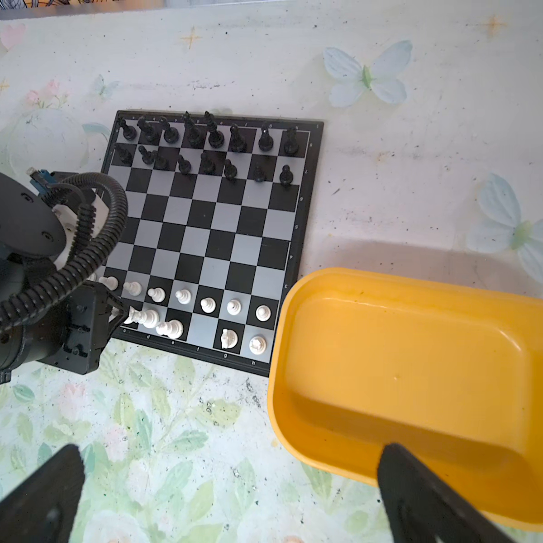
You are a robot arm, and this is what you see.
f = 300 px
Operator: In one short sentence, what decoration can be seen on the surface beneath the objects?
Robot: The surface is decorated with pale butterflies, leaves and flowers.
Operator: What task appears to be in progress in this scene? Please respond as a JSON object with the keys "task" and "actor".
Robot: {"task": "handling chess pieces on a board", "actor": "robot arm"}
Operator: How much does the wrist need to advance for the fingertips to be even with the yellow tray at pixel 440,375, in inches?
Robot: 6.7 inches
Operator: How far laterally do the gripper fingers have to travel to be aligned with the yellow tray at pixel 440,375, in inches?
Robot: 8.3 inches to the right
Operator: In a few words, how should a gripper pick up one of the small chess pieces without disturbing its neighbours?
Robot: Grip gently from above, lift straight up.
